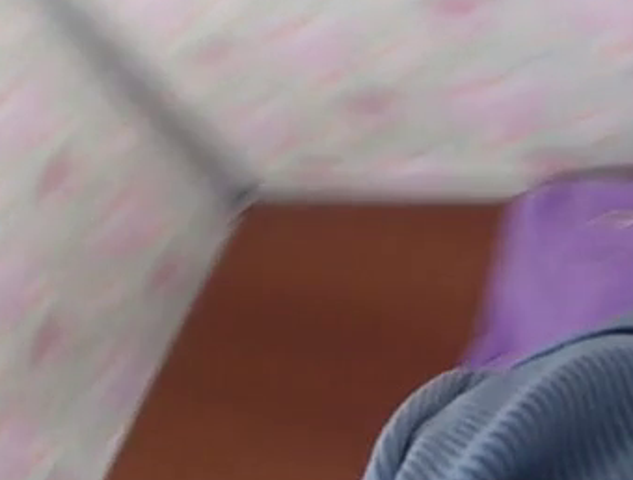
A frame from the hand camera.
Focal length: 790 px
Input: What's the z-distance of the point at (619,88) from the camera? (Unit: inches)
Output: about 23.7 in
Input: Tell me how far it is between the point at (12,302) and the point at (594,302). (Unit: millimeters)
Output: about 631 mm
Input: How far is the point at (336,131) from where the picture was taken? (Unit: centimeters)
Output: about 86.0 cm
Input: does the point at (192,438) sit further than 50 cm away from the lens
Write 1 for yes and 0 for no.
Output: 1
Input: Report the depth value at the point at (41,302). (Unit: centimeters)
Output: about 87.9 cm
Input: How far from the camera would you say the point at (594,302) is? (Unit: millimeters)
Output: about 565 mm
